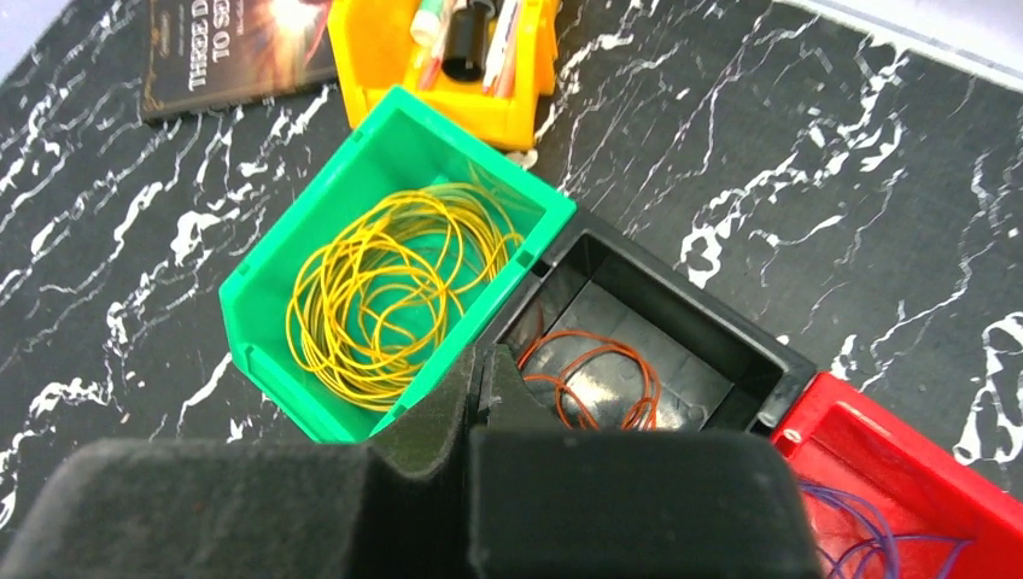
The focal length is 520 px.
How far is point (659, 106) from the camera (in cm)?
33.1
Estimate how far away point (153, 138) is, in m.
0.399
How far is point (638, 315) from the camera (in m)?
0.296
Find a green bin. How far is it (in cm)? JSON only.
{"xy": [407, 151], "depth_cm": 29.2}
